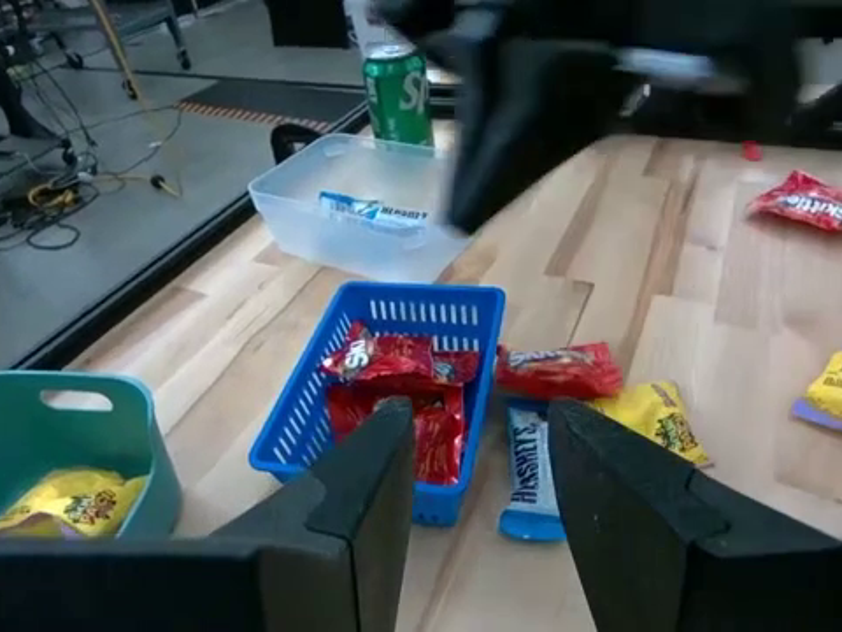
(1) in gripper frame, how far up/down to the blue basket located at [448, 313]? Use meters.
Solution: 0.069m down
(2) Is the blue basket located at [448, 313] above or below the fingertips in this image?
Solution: above
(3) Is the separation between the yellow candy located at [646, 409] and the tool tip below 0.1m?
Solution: no
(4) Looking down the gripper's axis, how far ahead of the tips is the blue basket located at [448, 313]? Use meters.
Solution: 0.261m
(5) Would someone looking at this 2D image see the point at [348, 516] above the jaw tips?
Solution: no
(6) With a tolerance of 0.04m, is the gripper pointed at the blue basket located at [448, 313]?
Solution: no
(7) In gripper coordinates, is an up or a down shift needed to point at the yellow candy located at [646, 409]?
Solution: down
